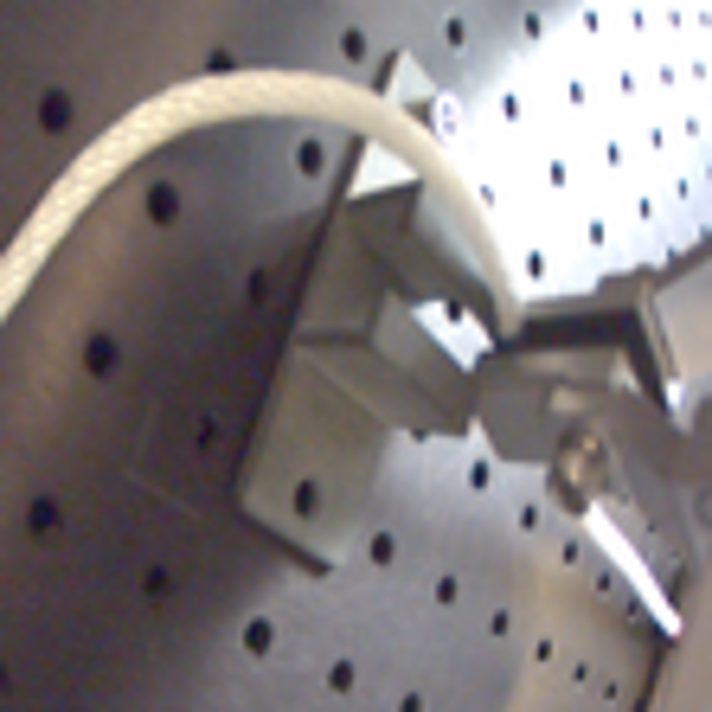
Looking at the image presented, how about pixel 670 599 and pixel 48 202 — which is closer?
pixel 48 202

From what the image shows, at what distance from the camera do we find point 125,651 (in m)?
0.116

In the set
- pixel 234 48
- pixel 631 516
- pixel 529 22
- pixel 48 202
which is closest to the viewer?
pixel 48 202

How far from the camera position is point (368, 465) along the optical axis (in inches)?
5.70

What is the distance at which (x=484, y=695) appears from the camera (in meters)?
0.174

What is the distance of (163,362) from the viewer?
0.393 feet

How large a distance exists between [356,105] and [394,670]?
9.8 centimetres

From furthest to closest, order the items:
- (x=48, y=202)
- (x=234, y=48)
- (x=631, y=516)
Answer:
(x=631, y=516) → (x=234, y=48) → (x=48, y=202)

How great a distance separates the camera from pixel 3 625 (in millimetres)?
102

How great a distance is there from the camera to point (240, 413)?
130mm

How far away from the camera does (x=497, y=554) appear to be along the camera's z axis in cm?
17.4

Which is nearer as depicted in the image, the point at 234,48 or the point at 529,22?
the point at 234,48

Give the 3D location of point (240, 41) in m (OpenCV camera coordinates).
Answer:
(-0.023, -0.047, 0.127)

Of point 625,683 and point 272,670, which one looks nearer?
point 272,670

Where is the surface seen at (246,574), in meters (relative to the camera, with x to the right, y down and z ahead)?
(-0.022, 0.033, 0.131)

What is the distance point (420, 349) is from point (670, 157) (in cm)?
15.9

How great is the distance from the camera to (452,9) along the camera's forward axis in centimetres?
16.1

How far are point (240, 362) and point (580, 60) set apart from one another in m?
0.132

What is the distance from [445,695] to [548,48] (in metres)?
0.139

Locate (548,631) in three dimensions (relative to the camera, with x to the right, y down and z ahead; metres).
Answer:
(0.058, 0.062, 0.190)

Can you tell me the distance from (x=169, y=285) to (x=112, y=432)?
2.3 cm

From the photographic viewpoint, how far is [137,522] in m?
0.117

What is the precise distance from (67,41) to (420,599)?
12.0cm
